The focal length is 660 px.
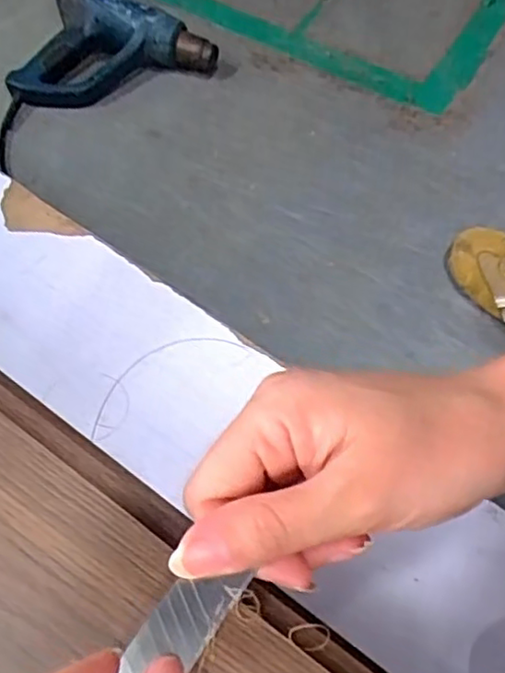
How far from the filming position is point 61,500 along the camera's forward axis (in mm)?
205

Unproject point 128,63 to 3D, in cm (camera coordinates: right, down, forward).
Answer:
(-16.2, -35.7, 90.6)

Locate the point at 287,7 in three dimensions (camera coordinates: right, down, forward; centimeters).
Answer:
(5.0, -45.9, 97.0)

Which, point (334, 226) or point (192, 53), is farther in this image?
point (192, 53)

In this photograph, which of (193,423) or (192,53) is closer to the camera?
(193,423)

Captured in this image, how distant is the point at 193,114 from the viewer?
87.8 cm

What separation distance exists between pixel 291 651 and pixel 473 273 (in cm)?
60.5

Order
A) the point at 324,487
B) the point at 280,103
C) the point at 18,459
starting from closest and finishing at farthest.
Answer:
the point at 324,487 → the point at 18,459 → the point at 280,103

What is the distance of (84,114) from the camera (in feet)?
2.912

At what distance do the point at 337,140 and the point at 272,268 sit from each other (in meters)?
0.210

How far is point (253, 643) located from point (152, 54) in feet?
2.844

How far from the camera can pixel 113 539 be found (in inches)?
7.82

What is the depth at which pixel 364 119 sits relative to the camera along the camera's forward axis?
879mm

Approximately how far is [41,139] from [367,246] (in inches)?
17.32

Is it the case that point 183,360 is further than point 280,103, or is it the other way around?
point 280,103

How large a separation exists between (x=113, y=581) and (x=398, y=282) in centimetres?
61.5

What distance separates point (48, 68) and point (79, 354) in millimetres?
537

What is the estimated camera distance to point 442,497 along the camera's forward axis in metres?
0.196

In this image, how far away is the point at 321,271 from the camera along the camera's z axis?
0.768m

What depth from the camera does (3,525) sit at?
201 millimetres

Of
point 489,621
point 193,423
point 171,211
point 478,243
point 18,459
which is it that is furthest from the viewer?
point 171,211

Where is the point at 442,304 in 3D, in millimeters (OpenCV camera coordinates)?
(212, -35, 739)

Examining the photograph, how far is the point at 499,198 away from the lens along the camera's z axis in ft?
2.675
